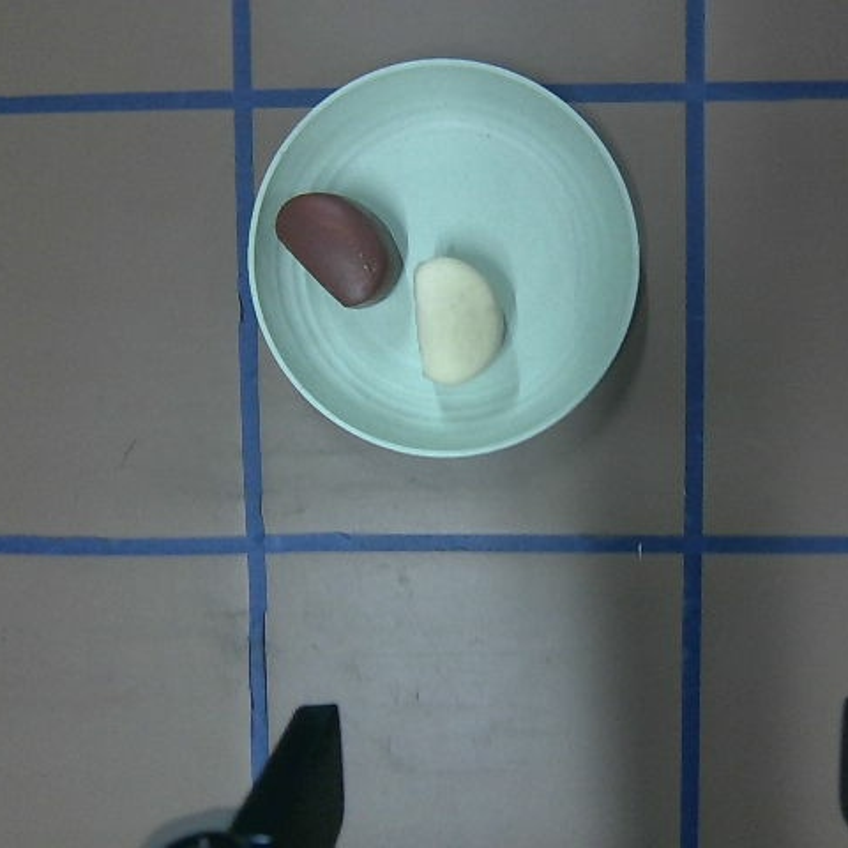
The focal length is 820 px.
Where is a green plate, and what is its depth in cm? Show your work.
Location: (479, 168)
Opposite edges: (304, 119), (582, 396)
Apparent span = sqrt((582 - 304)^2 + (396 - 119)^2) = 392 px
Actual span: about 20.0 cm
Depth = focal length * actual span / apparent span = 820 * 20.0 / 392 = 41.8 cm
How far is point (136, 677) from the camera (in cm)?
46.5
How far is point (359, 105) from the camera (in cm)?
42.2
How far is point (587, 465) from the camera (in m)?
0.450
